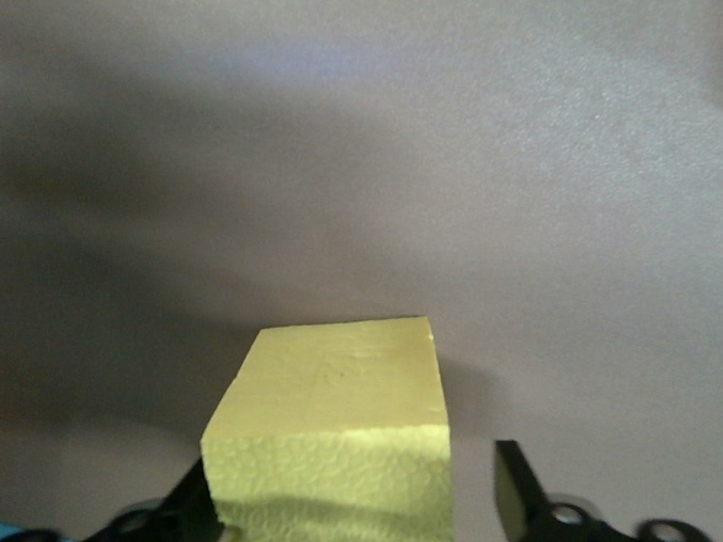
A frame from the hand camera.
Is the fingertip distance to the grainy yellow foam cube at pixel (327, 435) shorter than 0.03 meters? No
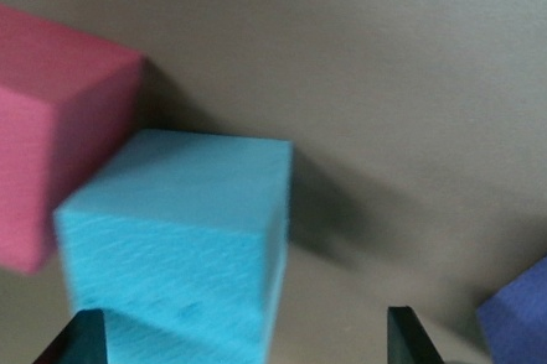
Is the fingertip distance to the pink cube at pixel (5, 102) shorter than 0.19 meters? Yes
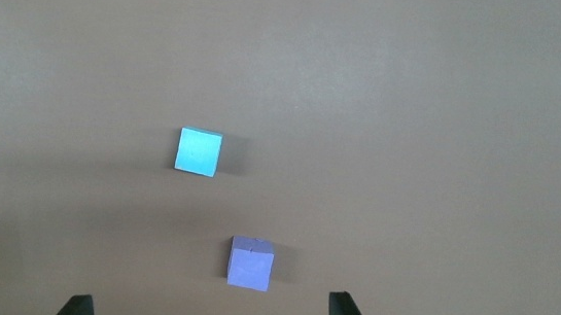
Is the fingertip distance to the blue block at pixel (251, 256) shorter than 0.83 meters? Yes
